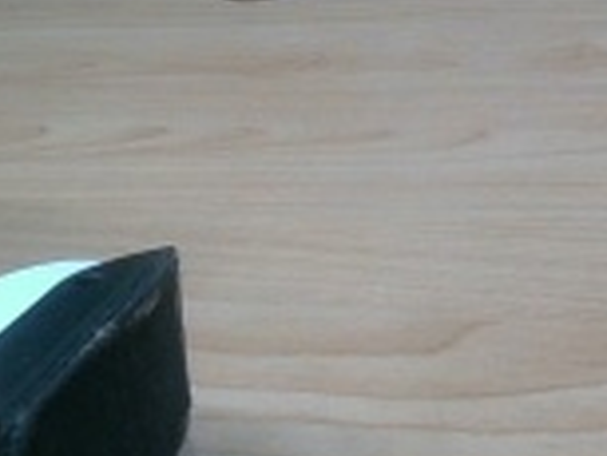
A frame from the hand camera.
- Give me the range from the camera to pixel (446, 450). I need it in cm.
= 17.1
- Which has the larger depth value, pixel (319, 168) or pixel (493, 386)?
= pixel (319, 168)
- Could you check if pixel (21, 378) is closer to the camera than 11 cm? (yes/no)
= yes
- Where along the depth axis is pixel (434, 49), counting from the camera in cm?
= 34.9
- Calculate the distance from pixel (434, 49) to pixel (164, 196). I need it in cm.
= 13.2
